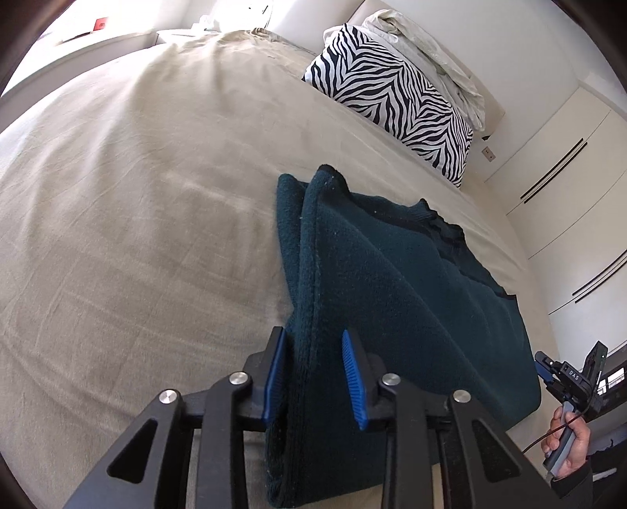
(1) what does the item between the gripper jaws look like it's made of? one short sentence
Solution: It looks like a soft, fleecy fabric.
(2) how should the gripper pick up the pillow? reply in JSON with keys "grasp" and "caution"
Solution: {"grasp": "pinch a corner or edge and lift slowly", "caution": "avoid catching the light bedding bunched up behind it"}
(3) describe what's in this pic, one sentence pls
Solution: A gripper with blue-lined fingers is around a folded dark teal cloth item on a beige-covered bed, with a zebra-print pillow and bunched bedding behind it, white cabinets to the right, and a hand holding another gripper device.
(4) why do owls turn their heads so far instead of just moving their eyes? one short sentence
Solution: Their eyes are fixed in their sockets, so they have to turn their heads to look around.
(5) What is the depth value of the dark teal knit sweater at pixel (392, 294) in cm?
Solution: Roughly 13.7 centimetres from the viewpoint.
